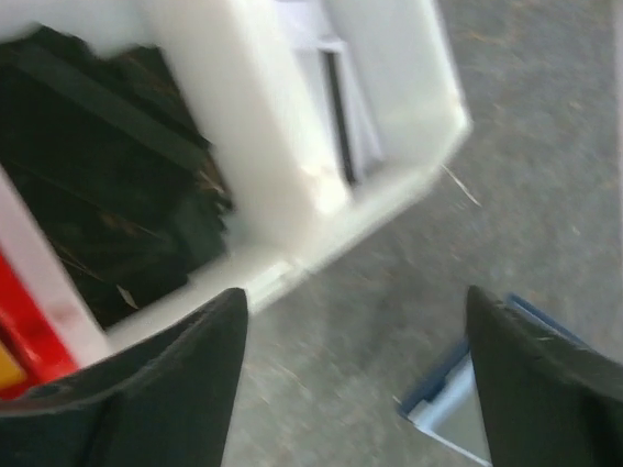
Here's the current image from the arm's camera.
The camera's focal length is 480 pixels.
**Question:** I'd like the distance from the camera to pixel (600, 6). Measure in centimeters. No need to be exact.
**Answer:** About 58 centimeters.

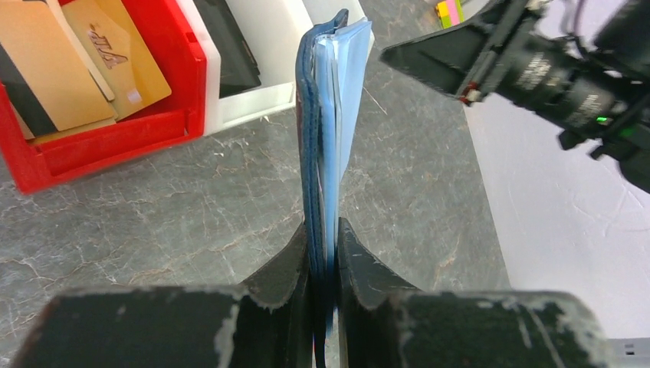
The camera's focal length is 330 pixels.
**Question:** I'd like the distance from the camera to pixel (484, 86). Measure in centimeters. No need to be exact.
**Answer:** About 28 centimeters.

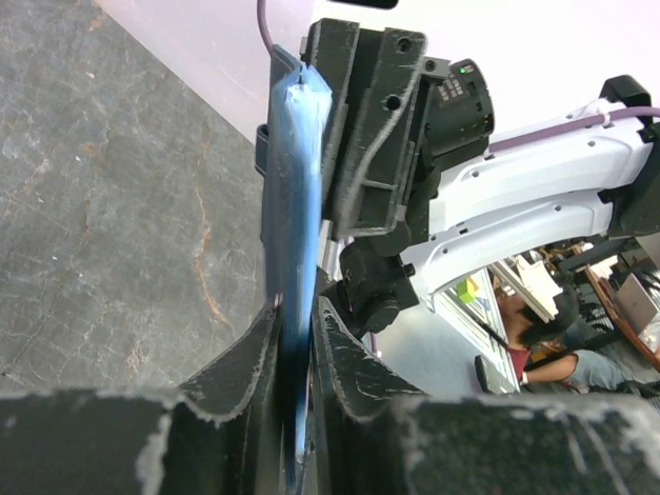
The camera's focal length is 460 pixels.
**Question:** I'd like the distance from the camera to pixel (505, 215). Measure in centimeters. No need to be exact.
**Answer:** About 44 centimeters.

